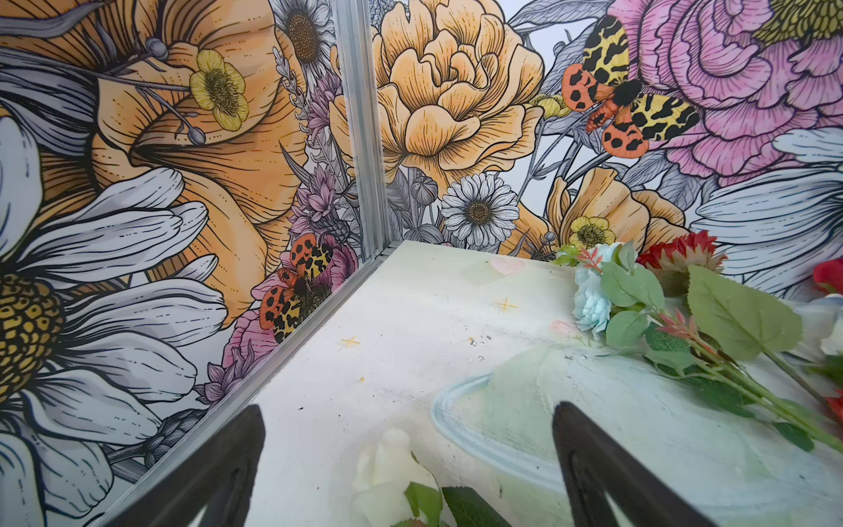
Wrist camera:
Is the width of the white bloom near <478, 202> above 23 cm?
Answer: No
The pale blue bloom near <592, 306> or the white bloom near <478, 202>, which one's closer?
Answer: The pale blue bloom
